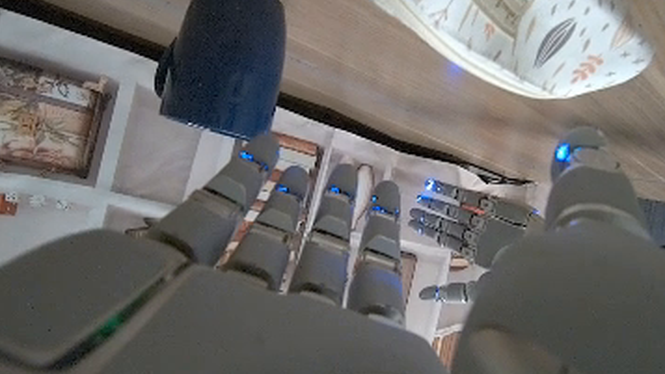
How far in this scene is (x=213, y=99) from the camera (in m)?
0.315

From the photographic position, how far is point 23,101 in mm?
570

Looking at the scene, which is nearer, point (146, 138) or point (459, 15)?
point (459, 15)

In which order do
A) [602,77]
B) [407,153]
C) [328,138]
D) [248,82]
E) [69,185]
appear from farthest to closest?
[407,153] → [328,138] → [69,185] → [248,82] → [602,77]

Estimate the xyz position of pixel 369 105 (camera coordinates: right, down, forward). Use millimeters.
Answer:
(61, -115, 631)

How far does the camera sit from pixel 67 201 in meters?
0.611

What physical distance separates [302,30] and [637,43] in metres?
0.286

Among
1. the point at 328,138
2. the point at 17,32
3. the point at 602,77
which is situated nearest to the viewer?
the point at 602,77

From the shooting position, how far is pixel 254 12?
32.1 cm

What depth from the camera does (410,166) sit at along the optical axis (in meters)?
0.892

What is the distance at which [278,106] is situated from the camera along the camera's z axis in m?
0.714

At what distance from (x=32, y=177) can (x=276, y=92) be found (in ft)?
1.366

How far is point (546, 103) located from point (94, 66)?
0.563 meters

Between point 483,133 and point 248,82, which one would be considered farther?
point 483,133

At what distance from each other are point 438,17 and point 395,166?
0.751 metres

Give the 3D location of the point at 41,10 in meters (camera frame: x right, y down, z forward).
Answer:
(-0.351, -0.201, 0.571)

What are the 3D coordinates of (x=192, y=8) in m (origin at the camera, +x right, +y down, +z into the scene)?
(-0.101, -0.123, 0.329)

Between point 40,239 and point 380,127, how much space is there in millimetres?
536

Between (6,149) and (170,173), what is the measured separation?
0.592 feet

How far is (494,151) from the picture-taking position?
0.708 meters

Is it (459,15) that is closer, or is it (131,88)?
(459,15)

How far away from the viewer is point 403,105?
567 millimetres

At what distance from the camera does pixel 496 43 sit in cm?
15.7
